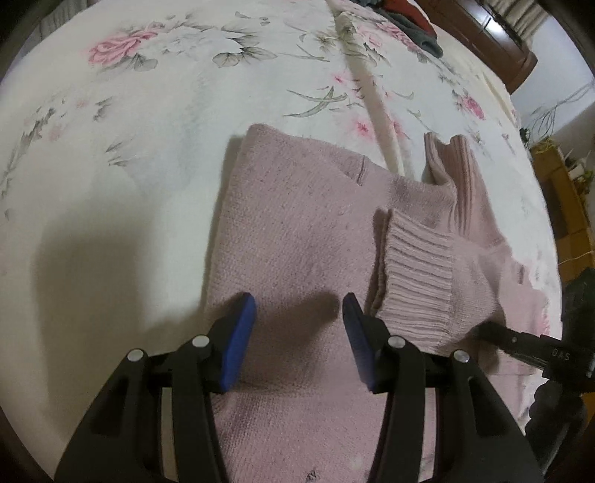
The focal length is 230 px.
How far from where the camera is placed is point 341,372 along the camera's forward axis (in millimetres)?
117

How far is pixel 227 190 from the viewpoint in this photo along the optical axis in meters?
0.125

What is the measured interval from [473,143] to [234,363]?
1.506 ft

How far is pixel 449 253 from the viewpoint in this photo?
156 millimetres

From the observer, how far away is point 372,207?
0.153m

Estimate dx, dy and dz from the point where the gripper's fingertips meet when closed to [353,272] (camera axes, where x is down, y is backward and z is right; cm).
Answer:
(-1.9, -0.4, 3.3)

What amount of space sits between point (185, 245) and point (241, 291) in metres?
0.038

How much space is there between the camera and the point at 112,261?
0.296 feet

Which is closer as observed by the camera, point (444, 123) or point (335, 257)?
point (335, 257)

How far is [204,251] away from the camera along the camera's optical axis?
11.2 cm

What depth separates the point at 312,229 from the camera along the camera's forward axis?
13.0 centimetres

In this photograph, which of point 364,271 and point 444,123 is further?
point 444,123

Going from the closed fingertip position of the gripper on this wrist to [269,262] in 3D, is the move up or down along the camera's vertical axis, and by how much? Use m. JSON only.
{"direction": "up", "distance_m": 0.026}

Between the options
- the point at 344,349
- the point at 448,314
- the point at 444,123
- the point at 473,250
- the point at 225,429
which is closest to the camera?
the point at 225,429

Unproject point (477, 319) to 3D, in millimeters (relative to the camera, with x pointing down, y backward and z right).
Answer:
(67, -152, 162)

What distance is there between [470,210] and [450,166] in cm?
5.8

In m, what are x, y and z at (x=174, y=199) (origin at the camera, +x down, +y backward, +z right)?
(-0.026, -0.113, -0.069)

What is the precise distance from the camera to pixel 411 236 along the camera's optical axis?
14.8 cm

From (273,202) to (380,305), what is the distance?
0.293 feet

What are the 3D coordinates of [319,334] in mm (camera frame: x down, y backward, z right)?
(49, -117, 11)

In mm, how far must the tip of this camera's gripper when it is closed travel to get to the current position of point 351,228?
57

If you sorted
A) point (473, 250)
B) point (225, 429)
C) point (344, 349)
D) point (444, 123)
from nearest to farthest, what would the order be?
point (225, 429) → point (344, 349) → point (473, 250) → point (444, 123)

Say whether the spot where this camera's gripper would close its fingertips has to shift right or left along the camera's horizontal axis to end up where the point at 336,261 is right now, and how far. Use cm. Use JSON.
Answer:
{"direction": "right", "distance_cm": 2.2}

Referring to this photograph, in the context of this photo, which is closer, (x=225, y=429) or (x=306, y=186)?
(x=225, y=429)

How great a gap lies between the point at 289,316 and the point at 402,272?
0.264 ft

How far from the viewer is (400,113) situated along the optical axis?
22.7cm
